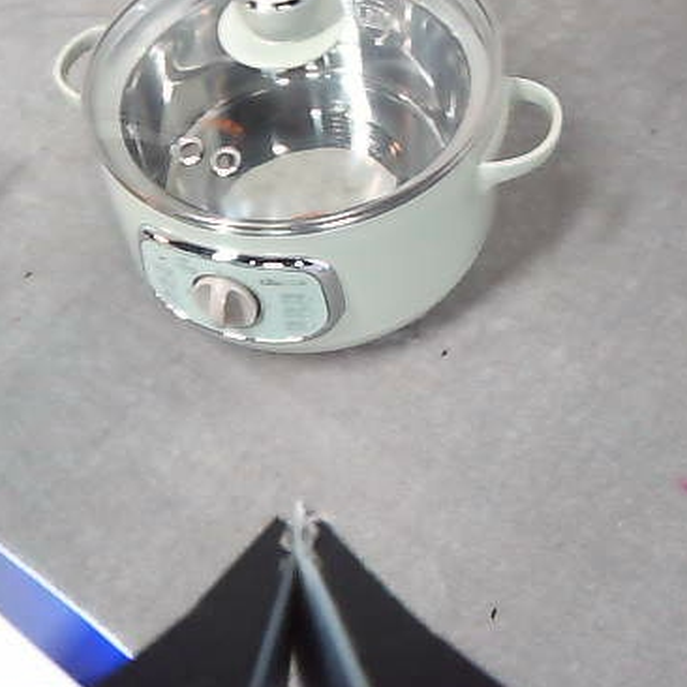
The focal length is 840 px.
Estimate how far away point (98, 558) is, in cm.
49.2
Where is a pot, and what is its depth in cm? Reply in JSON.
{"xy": [297, 104], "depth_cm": 57.3}
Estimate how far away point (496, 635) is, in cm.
44.8
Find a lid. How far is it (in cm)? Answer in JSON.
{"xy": [376, 42], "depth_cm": 53.0}
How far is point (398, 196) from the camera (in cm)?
43.2
